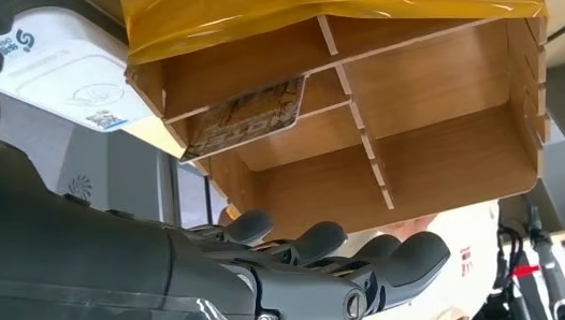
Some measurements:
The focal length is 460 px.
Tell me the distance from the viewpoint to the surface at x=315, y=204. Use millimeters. 334 mm
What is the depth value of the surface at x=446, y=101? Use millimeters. 305 mm
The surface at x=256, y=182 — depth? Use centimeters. 35.3 cm
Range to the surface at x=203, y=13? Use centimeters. 21.5 cm
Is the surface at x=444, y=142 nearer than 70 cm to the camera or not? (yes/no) yes
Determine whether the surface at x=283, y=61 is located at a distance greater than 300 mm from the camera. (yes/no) no
